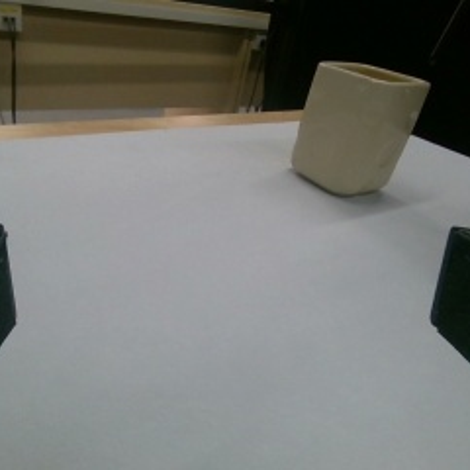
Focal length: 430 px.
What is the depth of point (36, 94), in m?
1.541
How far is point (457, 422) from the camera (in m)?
0.198
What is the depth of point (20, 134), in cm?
47.1
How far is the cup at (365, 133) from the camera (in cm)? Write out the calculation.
Actual size ≈ 9.6 cm
Edges: (304, 112), (404, 146)
Size in the image = √((404 − 304)² + (146 − 112)²) = 106 px
Distance = focal length × actual size / size in the image = 430 × 9.6 / 106 = 38.9 cm
